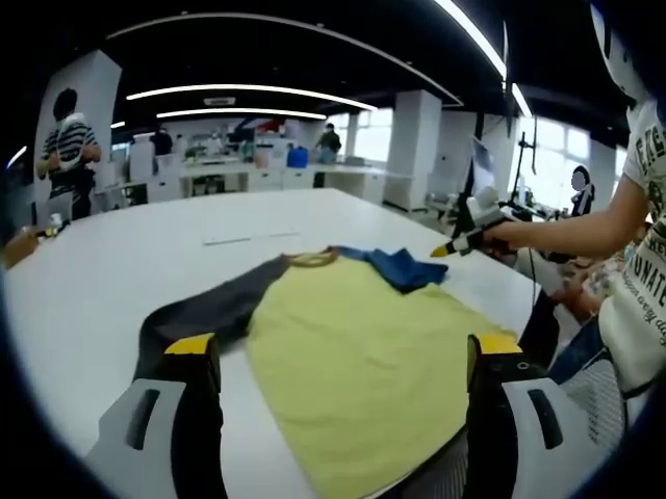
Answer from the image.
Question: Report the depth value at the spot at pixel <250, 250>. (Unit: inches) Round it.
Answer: Seen from the camera, the spot at pixel <250, 250> lies at a depth of 19 in.

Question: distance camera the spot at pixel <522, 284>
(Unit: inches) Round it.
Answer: The range from the camera to the spot at pixel <522, 284> is 18 in.

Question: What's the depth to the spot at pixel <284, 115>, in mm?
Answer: The distance between the lens and the spot at pixel <284, 115> is 5101 mm.

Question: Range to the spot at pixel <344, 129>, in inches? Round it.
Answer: The z-distance from the camera to the spot at pixel <344, 129> is 213 in.

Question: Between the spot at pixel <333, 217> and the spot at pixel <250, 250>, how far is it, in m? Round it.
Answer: Measured in 3D, the distance from the spot at pixel <250, 250> to the spot at pixel <333, 217> is 0.35 m.

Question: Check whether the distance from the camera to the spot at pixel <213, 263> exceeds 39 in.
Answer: Nope

